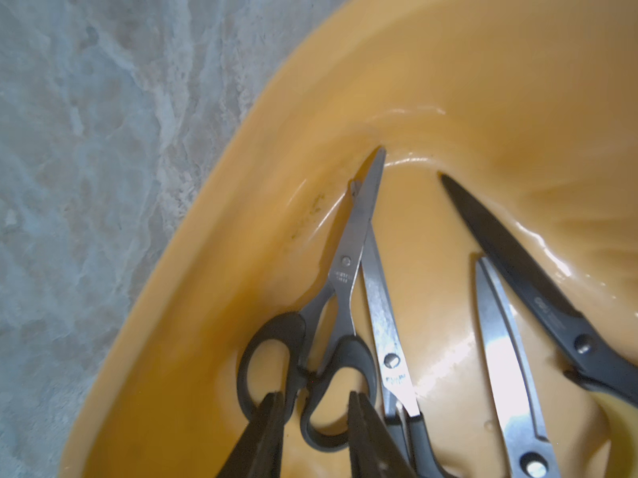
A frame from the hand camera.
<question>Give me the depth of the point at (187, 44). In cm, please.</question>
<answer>10.3cm from the camera.</answer>
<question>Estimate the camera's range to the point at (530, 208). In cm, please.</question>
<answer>About 10.5cm.</answer>
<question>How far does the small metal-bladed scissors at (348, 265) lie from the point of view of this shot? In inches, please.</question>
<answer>Looks like 4.2in.</answer>
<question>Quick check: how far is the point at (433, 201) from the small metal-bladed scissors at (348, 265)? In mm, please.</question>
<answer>My estimate is 43mm.</answer>
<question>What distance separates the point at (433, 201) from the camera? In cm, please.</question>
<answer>It's 11.0cm away.</answer>
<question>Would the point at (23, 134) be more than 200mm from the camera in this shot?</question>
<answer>no</answer>
